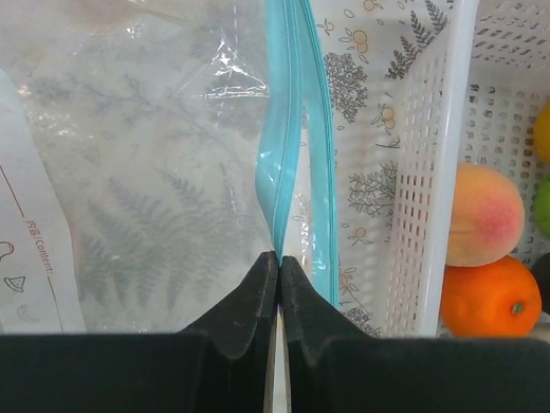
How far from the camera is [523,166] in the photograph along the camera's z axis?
351mm

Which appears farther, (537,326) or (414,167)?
(537,326)

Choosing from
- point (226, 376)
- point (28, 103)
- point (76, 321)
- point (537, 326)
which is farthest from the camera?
point (537, 326)

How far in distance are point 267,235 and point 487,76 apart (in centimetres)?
22.1

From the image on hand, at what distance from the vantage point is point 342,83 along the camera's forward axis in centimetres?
30.4

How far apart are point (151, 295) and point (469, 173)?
9.10 inches

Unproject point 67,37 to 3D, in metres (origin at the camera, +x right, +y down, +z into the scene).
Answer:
(-0.126, -0.102, 0.254)

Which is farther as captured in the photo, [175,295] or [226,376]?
[175,295]

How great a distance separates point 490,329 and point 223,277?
0.645 ft

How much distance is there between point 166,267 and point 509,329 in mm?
250

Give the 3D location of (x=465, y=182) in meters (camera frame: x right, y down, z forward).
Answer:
(0.126, -0.016, 0.271)

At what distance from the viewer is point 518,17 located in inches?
10.08

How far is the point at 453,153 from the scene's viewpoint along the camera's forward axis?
21.4 centimetres

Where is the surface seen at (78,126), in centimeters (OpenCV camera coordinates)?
(-12.3, -5.0, 26.1)

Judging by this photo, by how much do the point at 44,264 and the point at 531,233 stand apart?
0.39 meters

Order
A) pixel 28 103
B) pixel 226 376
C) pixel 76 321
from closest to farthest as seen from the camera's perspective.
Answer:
pixel 226 376
pixel 28 103
pixel 76 321

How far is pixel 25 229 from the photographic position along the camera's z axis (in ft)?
0.85

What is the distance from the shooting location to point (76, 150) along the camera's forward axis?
0.860 feet

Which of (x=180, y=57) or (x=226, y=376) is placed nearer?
(x=226, y=376)

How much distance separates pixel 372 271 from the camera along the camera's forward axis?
330 millimetres

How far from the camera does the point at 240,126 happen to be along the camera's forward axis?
0.29 metres

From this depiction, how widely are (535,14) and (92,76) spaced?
0.28 m

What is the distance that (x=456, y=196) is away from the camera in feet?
0.89
